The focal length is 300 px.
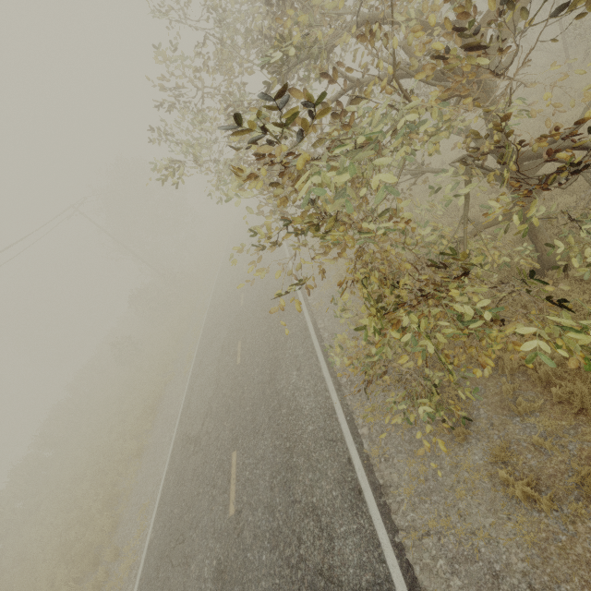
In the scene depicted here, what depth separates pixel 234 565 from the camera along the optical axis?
655cm

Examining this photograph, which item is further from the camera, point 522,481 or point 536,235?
point 536,235

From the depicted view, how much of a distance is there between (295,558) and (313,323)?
6.99 metres

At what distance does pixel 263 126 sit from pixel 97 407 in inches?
1017

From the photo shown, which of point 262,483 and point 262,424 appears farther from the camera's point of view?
point 262,424

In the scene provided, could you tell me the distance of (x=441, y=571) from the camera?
4.64 metres

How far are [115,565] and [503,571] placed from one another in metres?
11.1

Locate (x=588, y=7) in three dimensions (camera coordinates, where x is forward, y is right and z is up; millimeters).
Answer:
(2375, 2356, 2312)

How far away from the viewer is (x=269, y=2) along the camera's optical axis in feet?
17.5

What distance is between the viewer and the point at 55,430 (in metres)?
22.6

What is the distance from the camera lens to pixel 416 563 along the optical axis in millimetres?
4859

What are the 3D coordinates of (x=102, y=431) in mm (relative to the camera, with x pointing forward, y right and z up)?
(17516, -11413, -8074)

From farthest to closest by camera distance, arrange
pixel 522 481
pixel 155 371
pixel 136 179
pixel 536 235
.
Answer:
pixel 136 179 > pixel 155 371 > pixel 536 235 > pixel 522 481

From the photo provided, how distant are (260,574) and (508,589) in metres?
4.47

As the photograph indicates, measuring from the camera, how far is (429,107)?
334 cm

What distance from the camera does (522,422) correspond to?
5.31 meters

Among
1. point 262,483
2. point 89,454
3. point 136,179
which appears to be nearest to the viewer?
point 262,483

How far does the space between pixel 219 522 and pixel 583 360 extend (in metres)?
8.64

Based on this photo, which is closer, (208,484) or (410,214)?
(410,214)

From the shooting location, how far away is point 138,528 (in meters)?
9.88

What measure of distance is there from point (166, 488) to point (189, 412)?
3.01m
